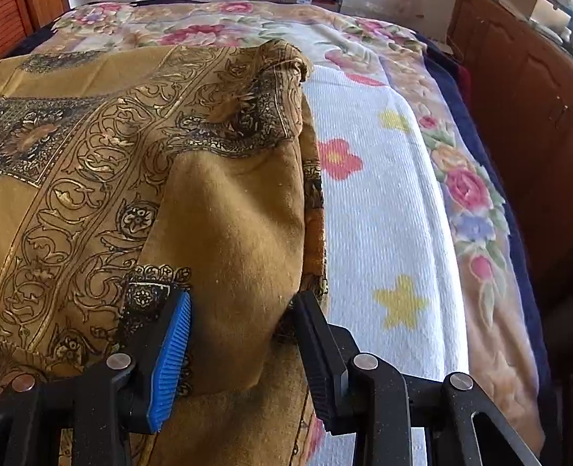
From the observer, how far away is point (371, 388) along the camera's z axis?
0.231 ft

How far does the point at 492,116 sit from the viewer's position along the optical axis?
116.7 centimetres

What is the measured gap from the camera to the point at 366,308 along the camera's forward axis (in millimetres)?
143

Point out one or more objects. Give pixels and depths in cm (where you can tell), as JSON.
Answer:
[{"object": "white flowered sheet", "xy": [382, 229], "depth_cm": 17.0}, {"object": "floral blanket", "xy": [473, 186], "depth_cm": 58.6}, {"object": "wooden cabinet", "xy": [563, 133]}]

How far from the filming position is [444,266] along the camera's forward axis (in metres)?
0.163

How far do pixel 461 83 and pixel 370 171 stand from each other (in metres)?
0.950

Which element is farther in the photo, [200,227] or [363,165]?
[363,165]

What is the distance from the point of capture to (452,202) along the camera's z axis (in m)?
0.552

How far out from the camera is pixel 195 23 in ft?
2.944

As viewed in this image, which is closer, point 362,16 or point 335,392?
point 335,392

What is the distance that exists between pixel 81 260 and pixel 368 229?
5.48 inches

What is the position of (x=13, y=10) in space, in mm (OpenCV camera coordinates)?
(-961, -814, 667)

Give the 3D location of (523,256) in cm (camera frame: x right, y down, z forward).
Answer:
(44.9, 4.8, 50.1)

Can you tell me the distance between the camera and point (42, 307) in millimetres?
110

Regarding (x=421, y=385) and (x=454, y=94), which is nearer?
(x=421, y=385)

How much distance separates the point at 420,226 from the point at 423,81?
0.820 metres

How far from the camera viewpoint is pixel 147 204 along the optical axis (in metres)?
0.136

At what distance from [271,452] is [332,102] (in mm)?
219
